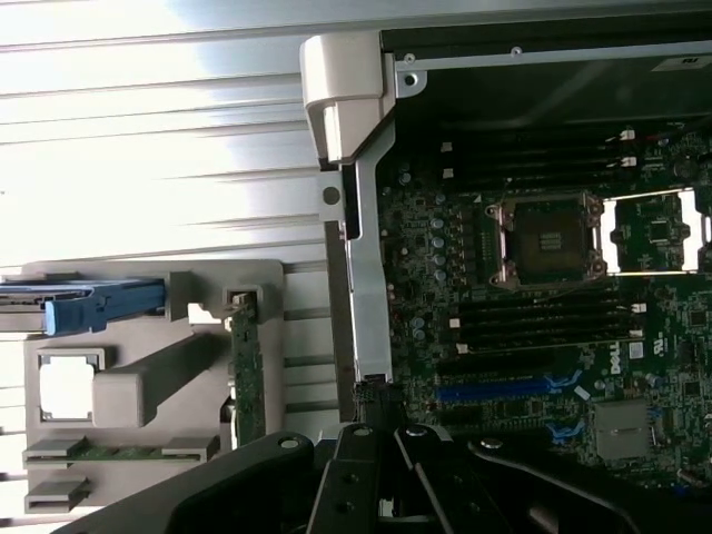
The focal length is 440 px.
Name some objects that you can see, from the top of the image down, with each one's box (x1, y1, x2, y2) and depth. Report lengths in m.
green computer motherboard: [378, 123, 712, 493]; 0.351 m
square CPU chip: [485, 194, 605, 290]; 0.350 m

